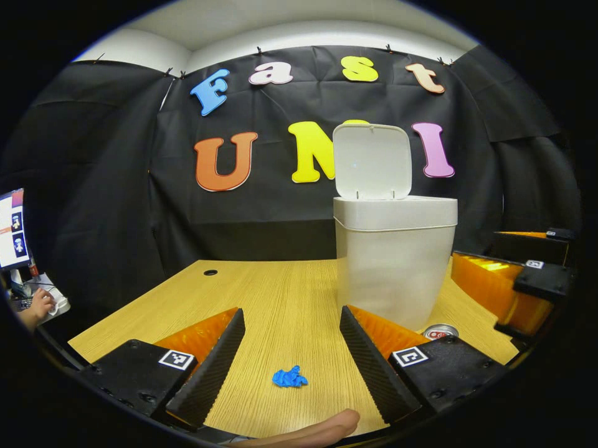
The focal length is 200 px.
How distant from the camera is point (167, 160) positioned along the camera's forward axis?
2.335 ft

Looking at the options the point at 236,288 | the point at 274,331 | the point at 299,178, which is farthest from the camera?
the point at 299,178

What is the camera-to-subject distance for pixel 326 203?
70.4cm

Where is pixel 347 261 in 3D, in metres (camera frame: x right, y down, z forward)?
(0.067, 0.058, 0.265)

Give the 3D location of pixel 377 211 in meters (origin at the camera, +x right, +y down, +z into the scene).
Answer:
(0.096, -0.017, 0.228)

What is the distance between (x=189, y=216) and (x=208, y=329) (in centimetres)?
75.3

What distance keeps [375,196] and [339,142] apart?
0.16 m

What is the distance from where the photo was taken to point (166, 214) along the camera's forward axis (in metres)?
0.75

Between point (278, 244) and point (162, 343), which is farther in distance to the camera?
point (278, 244)

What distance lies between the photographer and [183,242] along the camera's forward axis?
29.95 inches

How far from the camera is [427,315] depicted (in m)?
0.27

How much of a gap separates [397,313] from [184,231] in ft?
2.71

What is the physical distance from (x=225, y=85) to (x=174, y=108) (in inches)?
11.39

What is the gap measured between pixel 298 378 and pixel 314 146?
74.8 cm

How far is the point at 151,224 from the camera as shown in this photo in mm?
736

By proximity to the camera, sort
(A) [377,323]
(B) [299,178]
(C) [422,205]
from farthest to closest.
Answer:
(B) [299,178]
(C) [422,205]
(A) [377,323]

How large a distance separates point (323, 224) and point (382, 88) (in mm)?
733

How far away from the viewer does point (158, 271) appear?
0.75m

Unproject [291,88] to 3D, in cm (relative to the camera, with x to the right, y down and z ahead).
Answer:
(-2.9, -65.6, 66.3)

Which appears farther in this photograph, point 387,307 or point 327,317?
point 327,317

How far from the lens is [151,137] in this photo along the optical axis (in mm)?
680

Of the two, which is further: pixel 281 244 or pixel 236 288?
pixel 281 244

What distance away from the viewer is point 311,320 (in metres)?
0.36
